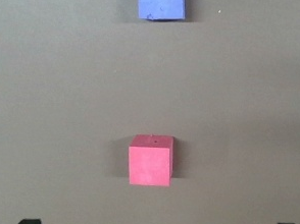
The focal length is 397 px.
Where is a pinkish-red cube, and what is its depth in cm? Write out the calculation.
Location: (150, 159)
Opposite edges: (151, 135), (151, 185)
Span in the image = 185 − 135 = 50 px
Physical span ≈ 7.9 cm
Depth = focal length × physical span ÷ span in the image = 397 × 7.9 ÷ 50 = 62.7 cm
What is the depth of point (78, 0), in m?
0.600
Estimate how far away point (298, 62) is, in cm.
60.1
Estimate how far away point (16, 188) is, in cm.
66.0
